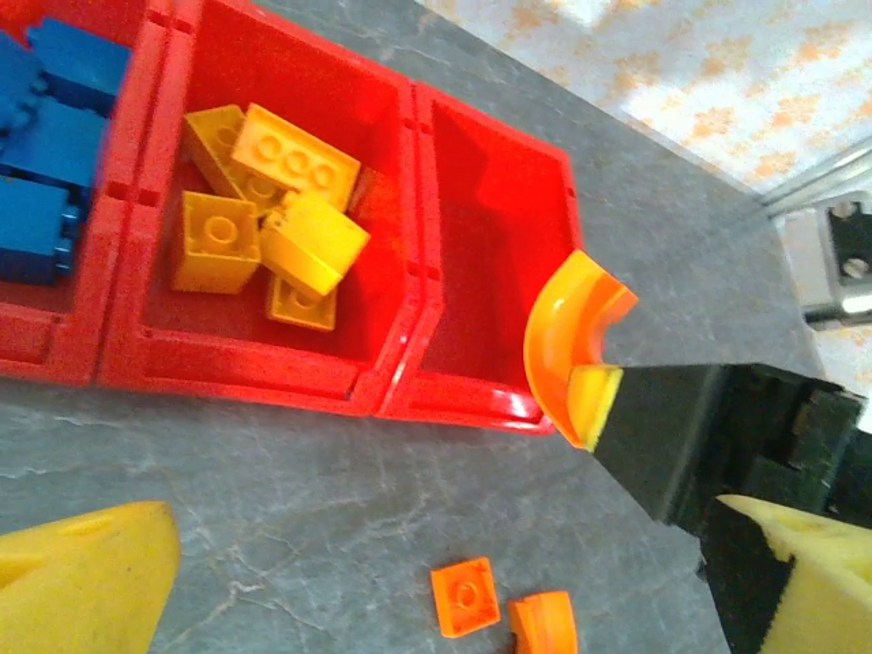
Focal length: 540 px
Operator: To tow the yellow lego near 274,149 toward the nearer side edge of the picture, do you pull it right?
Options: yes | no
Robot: no
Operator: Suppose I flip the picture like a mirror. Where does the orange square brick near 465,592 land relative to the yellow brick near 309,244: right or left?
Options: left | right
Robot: left
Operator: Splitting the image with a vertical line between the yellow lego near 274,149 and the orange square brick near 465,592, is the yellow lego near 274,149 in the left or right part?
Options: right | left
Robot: left
